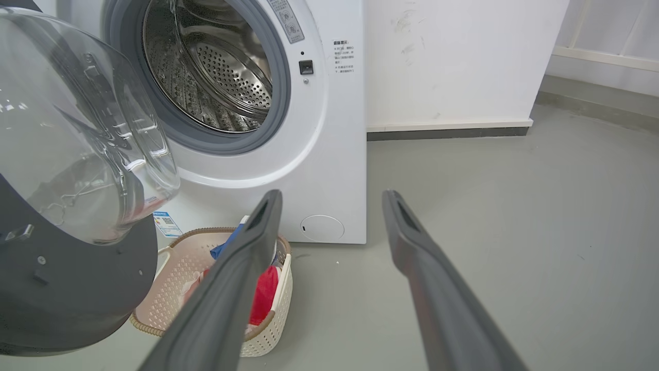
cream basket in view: yes
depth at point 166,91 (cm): 57.5
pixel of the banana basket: no banana basket in this image
